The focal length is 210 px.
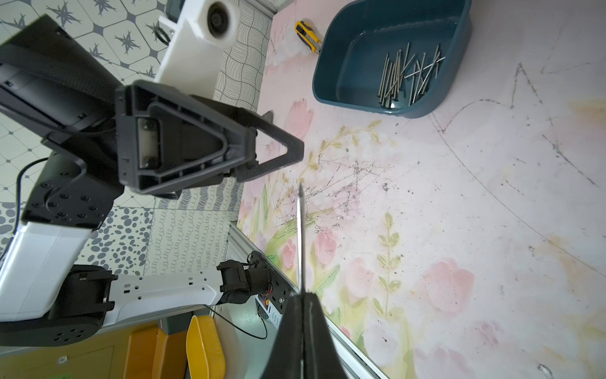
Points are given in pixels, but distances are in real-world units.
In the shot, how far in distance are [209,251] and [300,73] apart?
26.05 inches

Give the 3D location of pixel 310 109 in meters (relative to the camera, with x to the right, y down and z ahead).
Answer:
(0.027, -0.175, 0.530)

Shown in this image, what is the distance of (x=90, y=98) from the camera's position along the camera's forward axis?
0.171 metres

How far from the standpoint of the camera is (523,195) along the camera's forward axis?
0.238m

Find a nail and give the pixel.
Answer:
(300,237)

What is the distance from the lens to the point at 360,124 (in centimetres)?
41.4

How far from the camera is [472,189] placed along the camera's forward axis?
0.273m

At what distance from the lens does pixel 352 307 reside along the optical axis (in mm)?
390

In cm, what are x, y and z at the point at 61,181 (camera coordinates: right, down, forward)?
(-21.8, -0.3, 19.3)

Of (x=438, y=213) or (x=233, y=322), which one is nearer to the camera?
(x=438, y=213)

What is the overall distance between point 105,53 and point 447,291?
847mm

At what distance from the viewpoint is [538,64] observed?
238 millimetres

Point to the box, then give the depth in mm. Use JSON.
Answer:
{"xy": [334, 66], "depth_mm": 438}

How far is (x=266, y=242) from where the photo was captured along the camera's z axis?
2.052 ft

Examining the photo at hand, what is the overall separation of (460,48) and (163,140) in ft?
1.138

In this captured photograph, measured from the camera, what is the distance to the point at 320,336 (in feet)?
0.226

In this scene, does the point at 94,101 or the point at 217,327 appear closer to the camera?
the point at 94,101

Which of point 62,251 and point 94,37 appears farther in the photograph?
point 94,37

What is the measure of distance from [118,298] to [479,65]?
2.098 feet
